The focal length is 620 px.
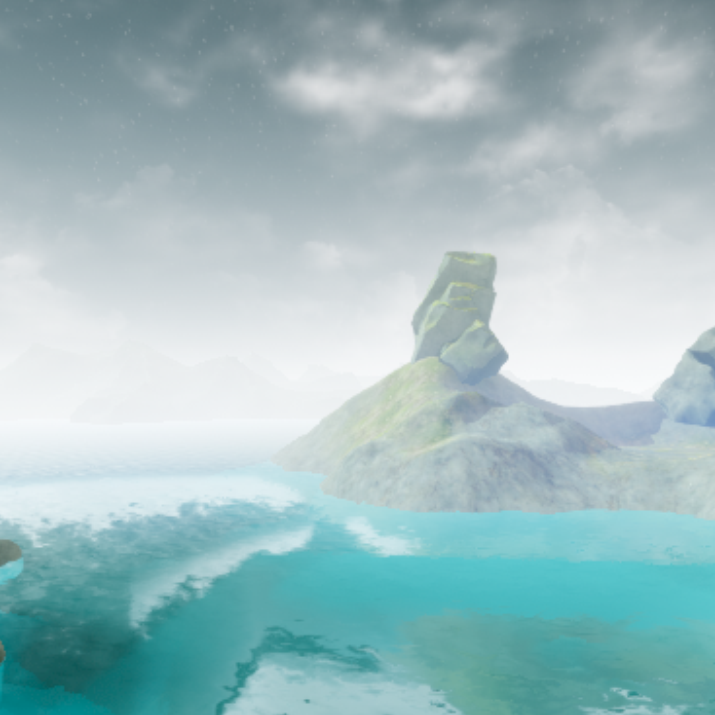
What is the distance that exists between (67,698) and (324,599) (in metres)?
15.8

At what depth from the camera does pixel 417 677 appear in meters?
30.5

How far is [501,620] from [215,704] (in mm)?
15044

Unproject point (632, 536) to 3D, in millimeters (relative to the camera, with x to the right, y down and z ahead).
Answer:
(17101, 11332, 40011)

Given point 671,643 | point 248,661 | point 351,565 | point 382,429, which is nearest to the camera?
point 671,643

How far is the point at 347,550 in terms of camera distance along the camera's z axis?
39449 millimetres

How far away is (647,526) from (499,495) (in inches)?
363

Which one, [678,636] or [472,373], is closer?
[678,636]

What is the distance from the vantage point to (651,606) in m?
31.3

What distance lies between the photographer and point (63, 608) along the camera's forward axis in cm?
4611

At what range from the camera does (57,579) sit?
53.2 meters

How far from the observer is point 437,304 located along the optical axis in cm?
7636

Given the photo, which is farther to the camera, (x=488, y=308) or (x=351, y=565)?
(x=488, y=308)

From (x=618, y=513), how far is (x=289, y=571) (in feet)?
72.8

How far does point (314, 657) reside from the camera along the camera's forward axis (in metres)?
32.7

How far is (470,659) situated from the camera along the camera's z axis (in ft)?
102

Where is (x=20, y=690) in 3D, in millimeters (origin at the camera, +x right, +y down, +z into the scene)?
(-11865, 11697, 20852)

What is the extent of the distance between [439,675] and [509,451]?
1916 centimetres

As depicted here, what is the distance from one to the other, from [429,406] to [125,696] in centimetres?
3243

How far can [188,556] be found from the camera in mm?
52453

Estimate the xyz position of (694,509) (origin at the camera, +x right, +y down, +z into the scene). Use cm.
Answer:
(2111, 967, 4049)

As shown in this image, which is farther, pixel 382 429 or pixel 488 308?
pixel 488 308

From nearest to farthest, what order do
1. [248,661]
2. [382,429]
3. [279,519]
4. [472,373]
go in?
[248,661], [279,519], [382,429], [472,373]
